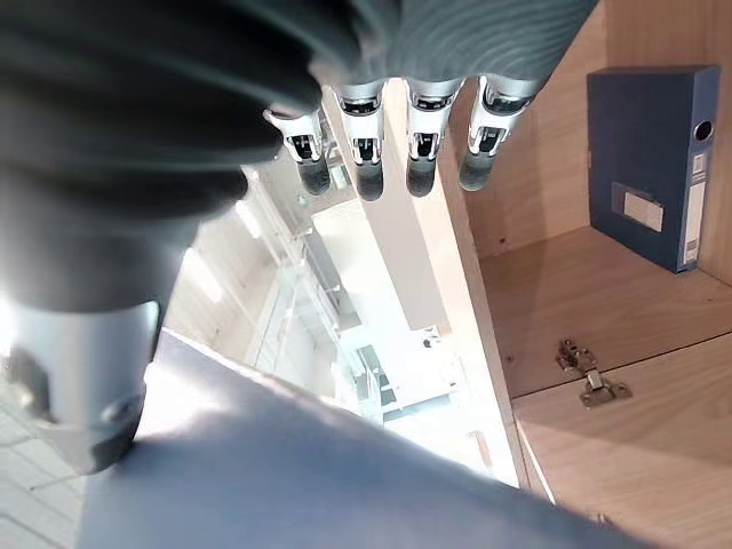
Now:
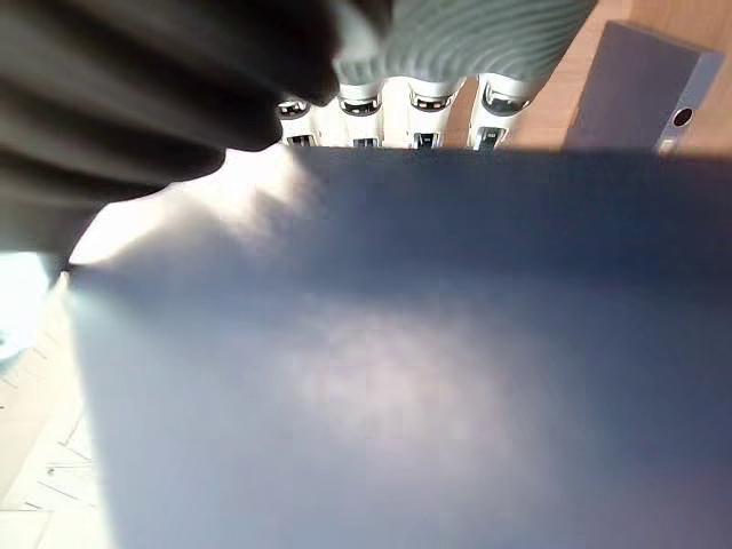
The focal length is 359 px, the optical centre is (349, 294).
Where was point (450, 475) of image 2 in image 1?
out of view
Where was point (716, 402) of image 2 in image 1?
out of view
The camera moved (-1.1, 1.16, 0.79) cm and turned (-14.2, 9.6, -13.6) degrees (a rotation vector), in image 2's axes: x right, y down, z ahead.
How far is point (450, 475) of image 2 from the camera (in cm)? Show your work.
In image 1: out of view, so can't triangulate
Estimated depth ≈ 4.9 cm
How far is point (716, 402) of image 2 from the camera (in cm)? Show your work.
In image 1: out of view, so can't triangulate
Estimated depth ≈ 4.2 cm
